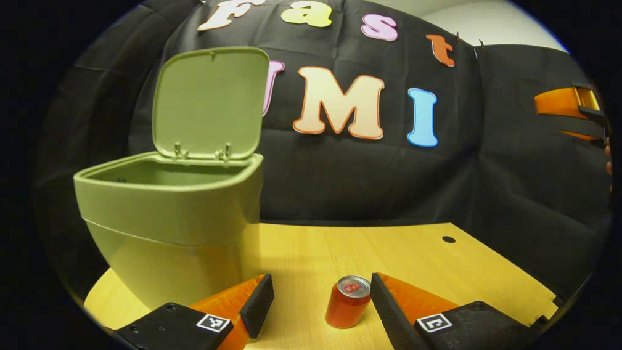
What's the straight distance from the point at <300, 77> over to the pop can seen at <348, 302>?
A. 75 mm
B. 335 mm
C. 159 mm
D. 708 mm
D. 708 mm
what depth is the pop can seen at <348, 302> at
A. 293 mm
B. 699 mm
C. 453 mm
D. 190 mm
D. 190 mm
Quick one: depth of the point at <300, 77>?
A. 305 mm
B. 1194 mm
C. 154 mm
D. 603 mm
D. 603 mm
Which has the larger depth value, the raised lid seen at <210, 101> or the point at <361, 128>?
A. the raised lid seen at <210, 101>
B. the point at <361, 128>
B. the point at <361, 128>
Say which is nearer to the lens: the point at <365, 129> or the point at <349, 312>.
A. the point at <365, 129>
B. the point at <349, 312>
B. the point at <349, 312>
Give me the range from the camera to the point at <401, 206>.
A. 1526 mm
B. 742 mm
B. 742 mm
